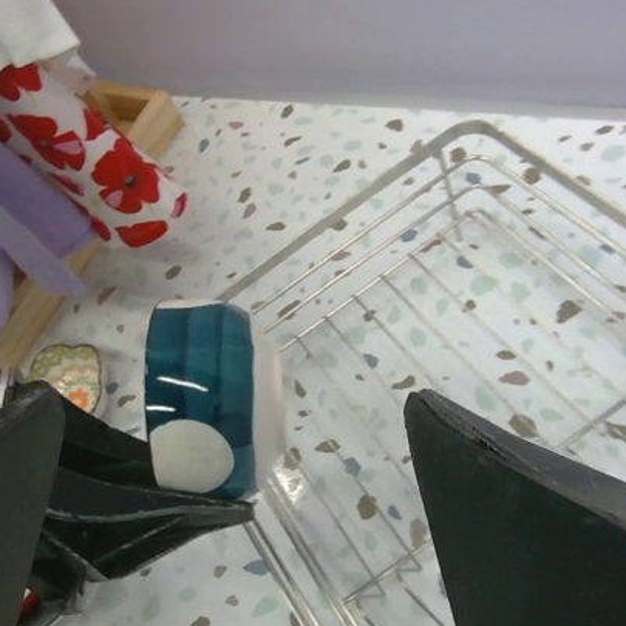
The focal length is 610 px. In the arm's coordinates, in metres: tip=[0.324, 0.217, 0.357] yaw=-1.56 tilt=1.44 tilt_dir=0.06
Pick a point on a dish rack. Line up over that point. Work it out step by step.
Dish rack: at (476, 277)
Spot straight below the gripper: (411, 601)
Offset right in the picture ≈ 0.092 m
Offset up in the picture ≈ 0.248 m
Picture right, in the arm's axes = (cos(yaw), sin(yaw)) = (cos(-1.56), sin(-1.56)) = (0.011, -1.000)
Picture up, in the arm's axes = (-sin(yaw), cos(yaw)) = (1.000, 0.011)
Move = offset right × picture right + offset up × picture up = 0.092 × (0.011, -1.000) + 0.248 × (1.000, 0.011) = (0.249, -0.089) m
New position = tip + move = (0.324, 0.217) + (0.249, -0.089) = (0.573, 0.128) m
Distance to move = √(0.249² + (-0.089)²) = 0.264 m
Lined up to begin with (within 0.02 m)? 0.264 ≥ 0.02, so no
